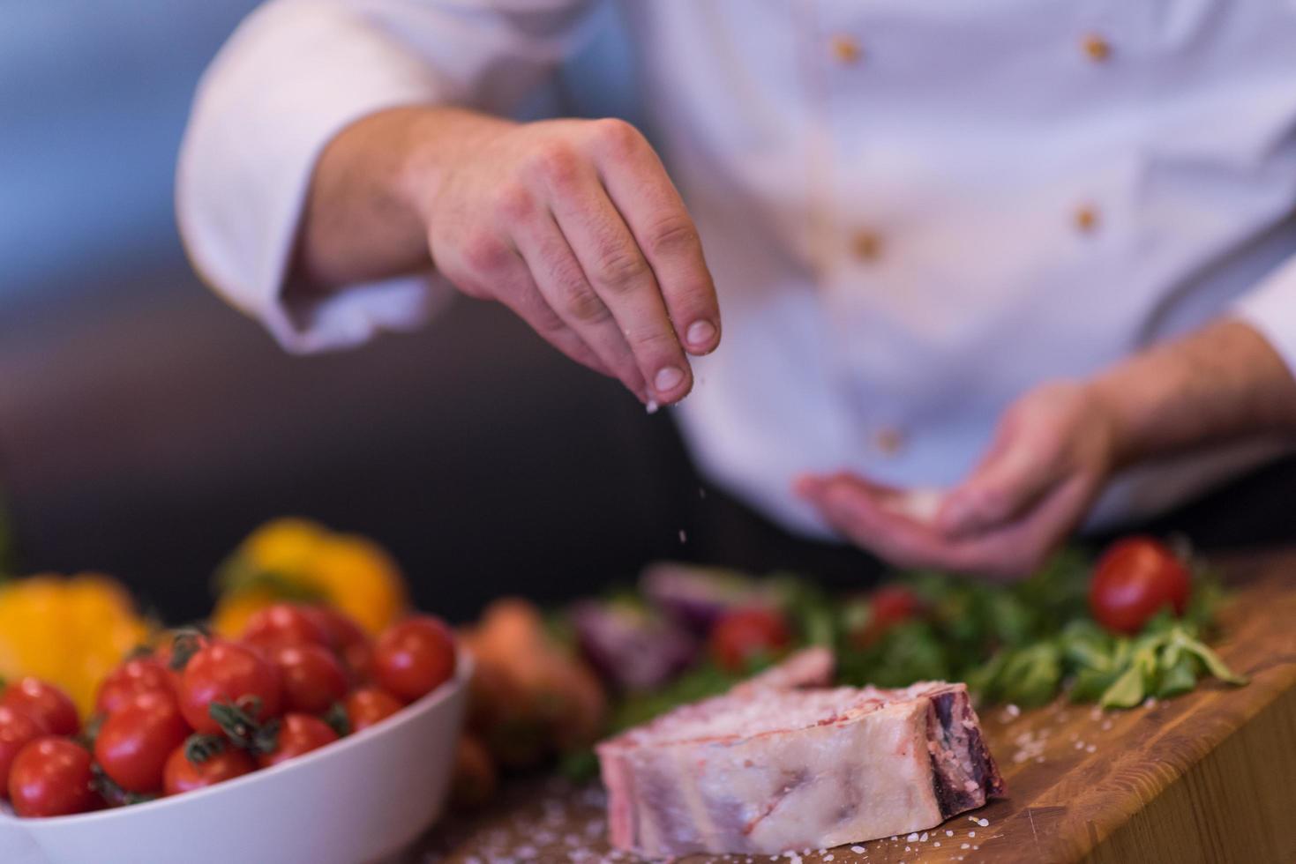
Of the yellow bell pepper near column 310, row 576 and the cherry tomato near column 140, row 741, is the latter farther from the camera? (yes/no)
no
Please compute the straight-line distance between the cherry tomato near column 140, row 741 and the yellow bell pepper near column 310, row 576. Measure in inches. Just the number.
12
Please report the distance between the lens and the spot at column 992, row 194. Measure in inches. Just the number.
36
What distance separates the spot at column 1208, row 493 from the spot at column 992, row 194, in inches? Just the number.
7
Is the spot at column 1208, row 493 set back farther from the camera than the spot at column 537, row 162? (yes/no)
yes
